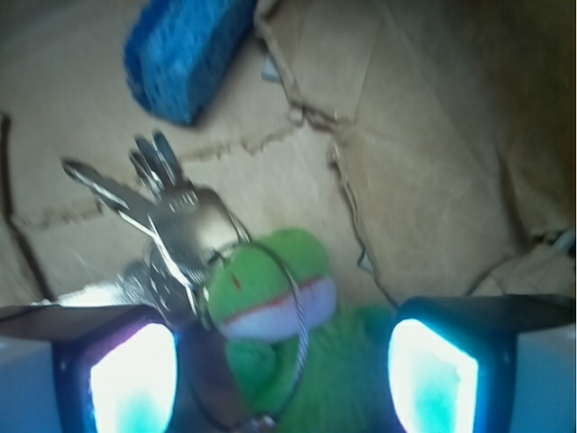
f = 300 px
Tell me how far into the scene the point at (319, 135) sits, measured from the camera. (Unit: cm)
roughly 10.9cm
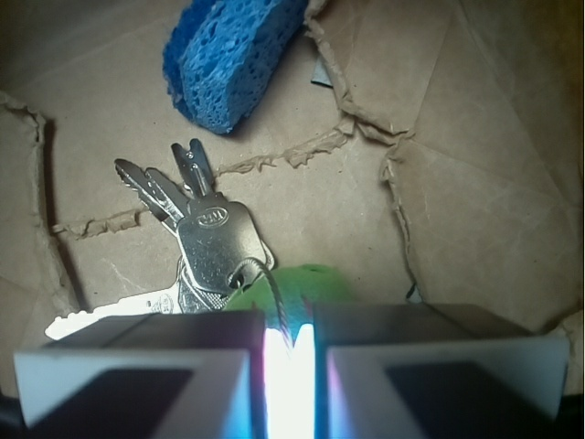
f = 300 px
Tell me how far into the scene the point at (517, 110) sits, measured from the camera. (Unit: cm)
roughly 9.6cm
